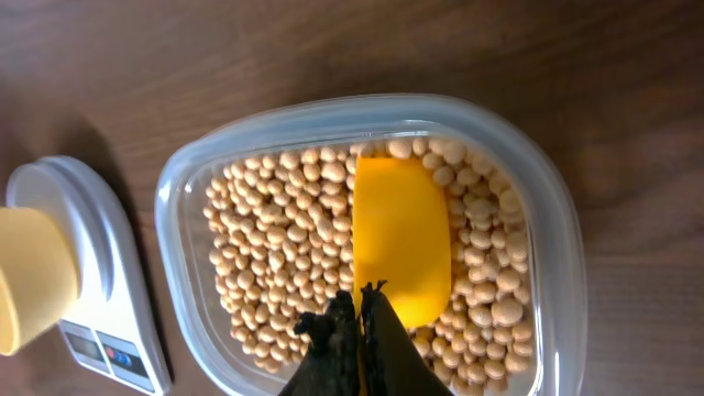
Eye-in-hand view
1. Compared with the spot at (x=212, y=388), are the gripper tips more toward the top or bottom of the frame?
The gripper tips are nearer the top of the frame than the spot at (x=212, y=388).
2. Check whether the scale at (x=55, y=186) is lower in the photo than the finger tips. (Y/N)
N.
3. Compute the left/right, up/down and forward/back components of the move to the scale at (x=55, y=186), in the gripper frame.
Using the gripper's own axes, the move from the fingertips to the scale at (x=55, y=186) is 22.9 cm left, 3.6 cm down and 18.0 cm forward.
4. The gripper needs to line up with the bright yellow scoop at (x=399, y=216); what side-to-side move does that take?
Measured sideways from the fingers, the position of the bright yellow scoop at (x=399, y=216) is 1.6 cm right.
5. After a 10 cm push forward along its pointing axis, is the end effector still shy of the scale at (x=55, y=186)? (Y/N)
Y.
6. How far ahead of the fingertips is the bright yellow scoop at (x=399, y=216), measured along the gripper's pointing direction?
The remaining forward travel before the fingers are even with the bright yellow scoop at (x=399, y=216) is 2.9 cm.
